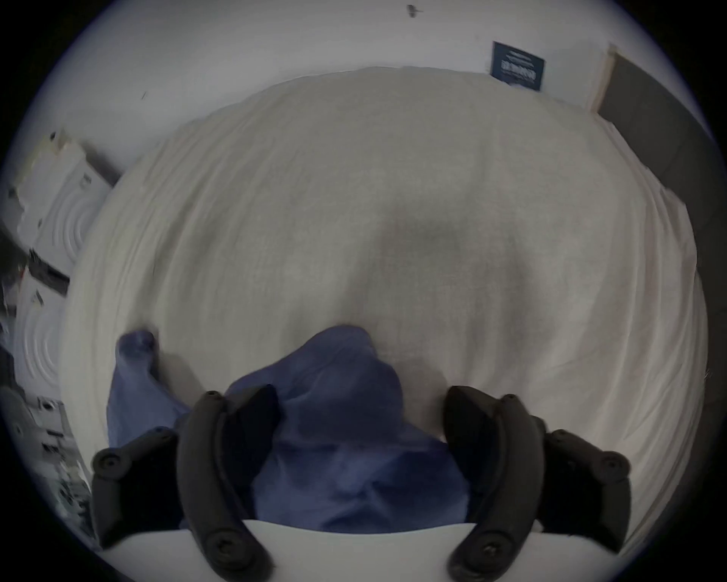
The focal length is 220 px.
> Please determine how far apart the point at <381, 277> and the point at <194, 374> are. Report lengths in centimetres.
14.0 centimetres.
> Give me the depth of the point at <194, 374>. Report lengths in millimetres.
109 millimetres.
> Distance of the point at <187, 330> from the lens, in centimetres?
12.1 centimetres.
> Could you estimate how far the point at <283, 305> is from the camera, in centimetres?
11.9 centimetres.
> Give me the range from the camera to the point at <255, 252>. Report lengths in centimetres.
13.5 centimetres.
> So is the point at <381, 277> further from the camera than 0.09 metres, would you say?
Yes.
